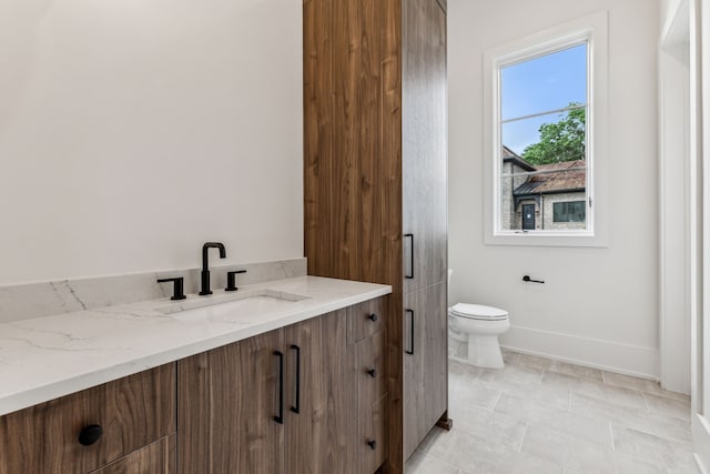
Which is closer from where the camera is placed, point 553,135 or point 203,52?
point 203,52

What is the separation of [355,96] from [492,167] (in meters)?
1.93

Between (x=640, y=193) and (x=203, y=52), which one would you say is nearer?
(x=203, y=52)

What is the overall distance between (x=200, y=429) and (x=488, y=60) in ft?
11.2

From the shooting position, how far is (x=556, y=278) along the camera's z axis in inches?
108

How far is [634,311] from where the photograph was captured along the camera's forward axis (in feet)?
8.11

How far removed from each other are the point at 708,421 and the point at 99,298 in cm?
248

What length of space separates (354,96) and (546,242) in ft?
6.91

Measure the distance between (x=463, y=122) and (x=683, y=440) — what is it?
2666 millimetres

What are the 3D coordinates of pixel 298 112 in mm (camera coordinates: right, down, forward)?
(-297, -659, 1779)

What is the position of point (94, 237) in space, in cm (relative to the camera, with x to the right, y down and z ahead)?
(-85, 0, 110)

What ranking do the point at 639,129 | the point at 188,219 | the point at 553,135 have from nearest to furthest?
the point at 188,219 < the point at 639,129 < the point at 553,135

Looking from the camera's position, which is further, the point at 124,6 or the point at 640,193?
the point at 640,193

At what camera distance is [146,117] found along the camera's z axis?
1.22 m

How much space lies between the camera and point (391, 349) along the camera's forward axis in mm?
1488

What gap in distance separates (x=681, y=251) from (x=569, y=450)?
59.8 inches

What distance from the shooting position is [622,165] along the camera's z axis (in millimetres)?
2484

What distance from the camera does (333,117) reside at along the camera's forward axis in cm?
167

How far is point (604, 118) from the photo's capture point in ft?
8.38

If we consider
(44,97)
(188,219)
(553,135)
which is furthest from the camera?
(553,135)

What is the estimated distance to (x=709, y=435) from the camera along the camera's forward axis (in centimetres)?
143

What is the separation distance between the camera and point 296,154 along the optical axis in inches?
70.0

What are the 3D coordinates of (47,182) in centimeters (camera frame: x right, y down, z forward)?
(-93, -16, 101)
